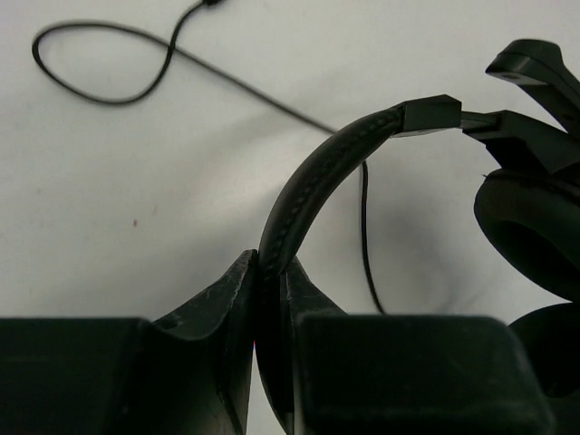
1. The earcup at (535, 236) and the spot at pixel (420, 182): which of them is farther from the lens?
I think the spot at pixel (420, 182).
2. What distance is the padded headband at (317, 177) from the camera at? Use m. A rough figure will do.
Somewhere near 0.12 m.
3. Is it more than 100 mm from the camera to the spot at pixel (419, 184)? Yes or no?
Yes
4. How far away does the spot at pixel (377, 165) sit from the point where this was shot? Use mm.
253 mm or so.
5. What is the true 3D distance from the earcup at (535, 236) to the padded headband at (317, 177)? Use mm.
102 mm
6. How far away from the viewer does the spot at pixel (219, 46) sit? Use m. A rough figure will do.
The depth is 0.24 m.
